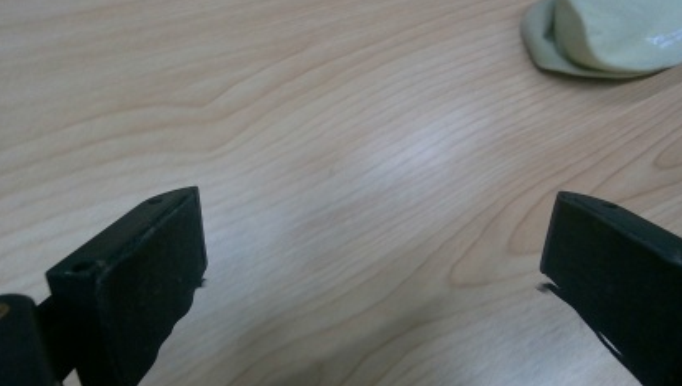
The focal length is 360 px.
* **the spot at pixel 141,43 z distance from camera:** 17.8 cm
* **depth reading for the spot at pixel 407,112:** 16.7 cm
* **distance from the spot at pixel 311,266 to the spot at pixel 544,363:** 8.5 cm
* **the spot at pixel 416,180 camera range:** 15.0 cm
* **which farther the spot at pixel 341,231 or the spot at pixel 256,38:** the spot at pixel 256,38
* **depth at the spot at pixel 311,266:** 13.0 cm
